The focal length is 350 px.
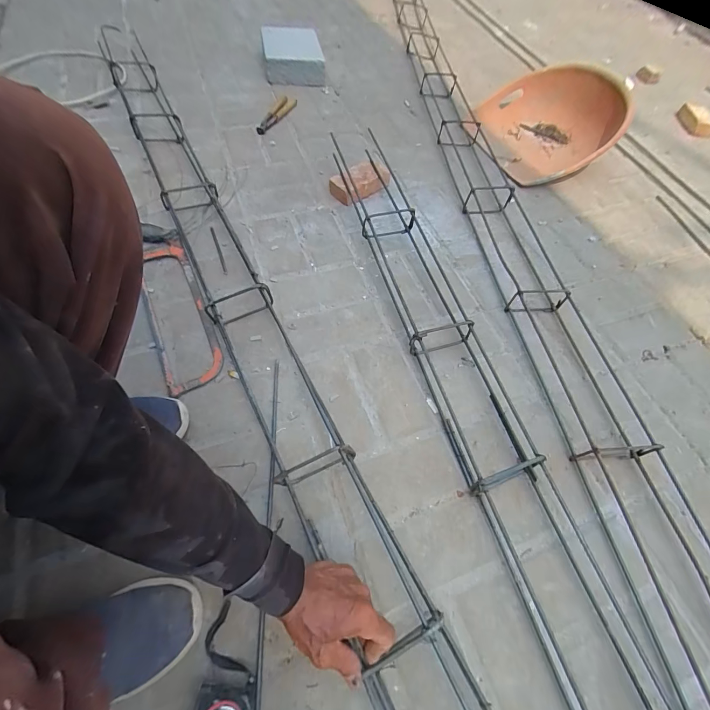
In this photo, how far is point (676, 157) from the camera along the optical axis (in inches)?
46.04

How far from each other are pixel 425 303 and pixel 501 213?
40.5 cm

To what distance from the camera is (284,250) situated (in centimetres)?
81.7

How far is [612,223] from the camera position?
95.7 centimetres

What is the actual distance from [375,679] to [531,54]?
2.233 metres

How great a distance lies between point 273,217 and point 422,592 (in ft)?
2.678

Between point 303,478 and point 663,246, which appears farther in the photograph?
point 663,246

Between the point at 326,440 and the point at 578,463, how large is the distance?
435 mm

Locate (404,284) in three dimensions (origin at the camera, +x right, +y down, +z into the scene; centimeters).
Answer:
(11.2, -15.8, 79.5)

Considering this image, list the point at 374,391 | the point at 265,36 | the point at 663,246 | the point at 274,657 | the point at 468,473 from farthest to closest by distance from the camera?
the point at 265,36
the point at 663,246
the point at 374,391
the point at 468,473
the point at 274,657

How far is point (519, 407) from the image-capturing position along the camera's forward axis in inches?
25.89

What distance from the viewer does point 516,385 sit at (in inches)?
26.93

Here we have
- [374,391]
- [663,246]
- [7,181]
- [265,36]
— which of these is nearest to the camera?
[7,181]

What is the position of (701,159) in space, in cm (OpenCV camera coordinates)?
(115.0, -64.9, 117.1)

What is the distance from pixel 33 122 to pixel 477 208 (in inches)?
36.19

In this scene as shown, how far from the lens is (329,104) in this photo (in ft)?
3.772

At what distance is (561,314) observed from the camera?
0.765 meters

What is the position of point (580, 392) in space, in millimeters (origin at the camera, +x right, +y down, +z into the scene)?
(439, 74, 685)

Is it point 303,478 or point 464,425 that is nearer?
point 303,478

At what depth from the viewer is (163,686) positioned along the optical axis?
432 millimetres

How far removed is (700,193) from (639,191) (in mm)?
194

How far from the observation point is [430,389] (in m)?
0.667
